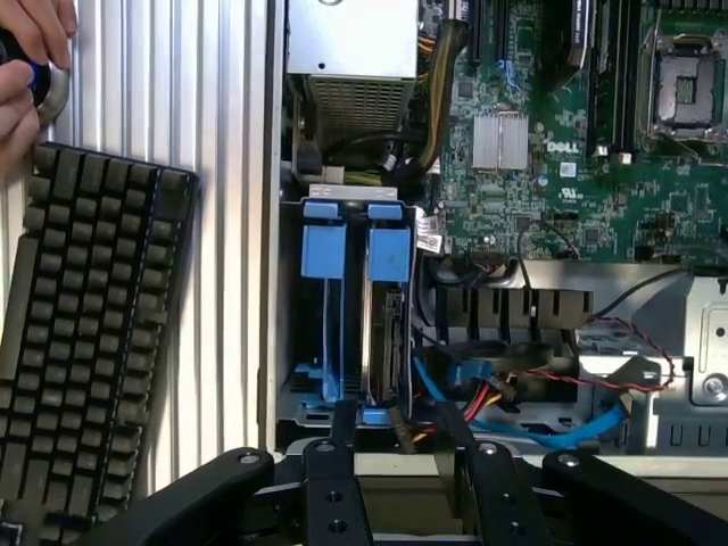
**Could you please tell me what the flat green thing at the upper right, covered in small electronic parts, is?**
It is a computer circuit board, most likely the motherboard.

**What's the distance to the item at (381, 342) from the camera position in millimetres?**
236 mm

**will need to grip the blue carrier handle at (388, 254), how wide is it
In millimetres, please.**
21 mm

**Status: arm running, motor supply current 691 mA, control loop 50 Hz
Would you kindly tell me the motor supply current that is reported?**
The reported motor supply current is 691 mA.

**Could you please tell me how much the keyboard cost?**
Sorry, I can't tell from a photo.

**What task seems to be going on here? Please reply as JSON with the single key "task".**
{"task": "working on the inside of an open desktop computer with a gripper"}

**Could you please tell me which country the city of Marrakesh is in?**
Marrakesh is in Morocco.

